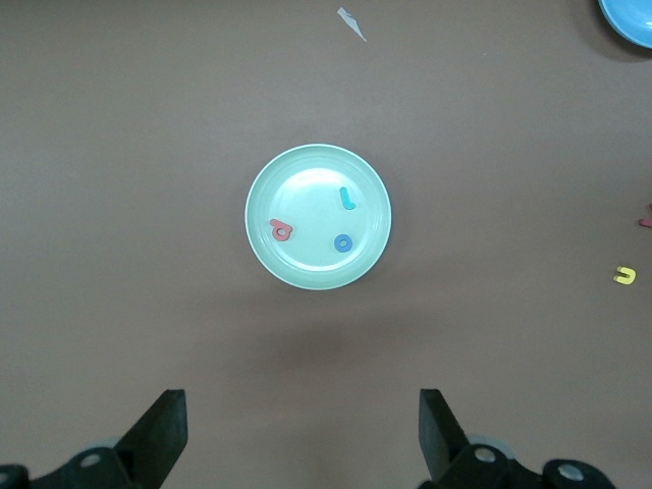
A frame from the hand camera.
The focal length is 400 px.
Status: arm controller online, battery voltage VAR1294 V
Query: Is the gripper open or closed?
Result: Wide open
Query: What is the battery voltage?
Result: The battery voltage is VAR1294 V.
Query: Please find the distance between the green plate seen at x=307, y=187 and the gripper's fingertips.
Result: 0.410 m
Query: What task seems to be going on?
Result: Placing small letters on a plate
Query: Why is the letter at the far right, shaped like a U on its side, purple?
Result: It isn't purple; that sideways U-like letter is yellow.
